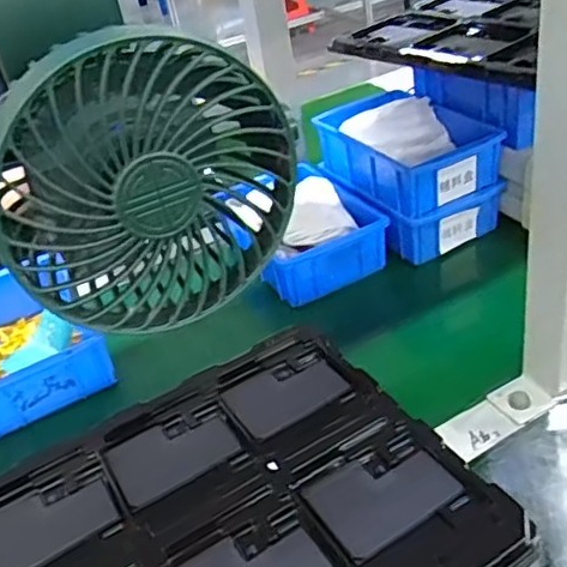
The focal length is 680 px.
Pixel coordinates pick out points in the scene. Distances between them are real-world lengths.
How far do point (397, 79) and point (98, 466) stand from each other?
99.3cm

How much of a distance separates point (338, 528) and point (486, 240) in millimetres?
480

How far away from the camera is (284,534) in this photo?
0.455 m

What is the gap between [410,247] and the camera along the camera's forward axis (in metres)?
0.759

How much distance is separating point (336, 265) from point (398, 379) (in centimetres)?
18.9

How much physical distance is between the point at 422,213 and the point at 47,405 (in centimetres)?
42.7

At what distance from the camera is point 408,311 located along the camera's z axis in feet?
2.644

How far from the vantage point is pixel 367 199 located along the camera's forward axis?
788 mm

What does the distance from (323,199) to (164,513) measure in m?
0.447

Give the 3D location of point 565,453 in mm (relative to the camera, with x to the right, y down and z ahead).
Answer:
(220, 133, 528)

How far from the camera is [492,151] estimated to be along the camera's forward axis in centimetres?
74.6

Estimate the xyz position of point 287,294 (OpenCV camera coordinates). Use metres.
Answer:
(0.004, 0.011, 0.727)

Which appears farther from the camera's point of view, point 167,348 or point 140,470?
point 167,348

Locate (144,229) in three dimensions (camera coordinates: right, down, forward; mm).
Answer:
(-49, -19, 243)

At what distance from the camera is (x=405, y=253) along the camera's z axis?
76.8cm

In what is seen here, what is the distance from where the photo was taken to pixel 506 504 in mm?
439

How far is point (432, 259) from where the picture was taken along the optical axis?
773mm

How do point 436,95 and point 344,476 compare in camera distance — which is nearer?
point 344,476

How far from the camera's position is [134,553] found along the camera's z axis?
0.455 meters

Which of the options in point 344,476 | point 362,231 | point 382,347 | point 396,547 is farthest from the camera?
point 382,347

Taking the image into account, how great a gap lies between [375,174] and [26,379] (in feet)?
1.377

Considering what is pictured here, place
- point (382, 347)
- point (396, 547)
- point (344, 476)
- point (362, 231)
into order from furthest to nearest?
point (382, 347) → point (362, 231) → point (344, 476) → point (396, 547)

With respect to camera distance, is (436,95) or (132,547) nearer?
(132,547)
